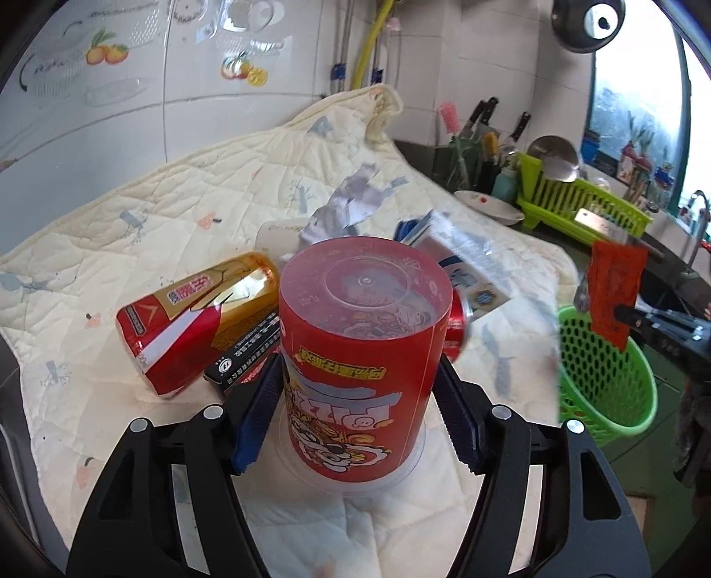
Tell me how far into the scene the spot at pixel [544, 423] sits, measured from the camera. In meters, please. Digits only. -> 0.175
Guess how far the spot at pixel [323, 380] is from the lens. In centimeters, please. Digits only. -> 7.6
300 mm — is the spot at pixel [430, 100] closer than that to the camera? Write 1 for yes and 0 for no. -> 0
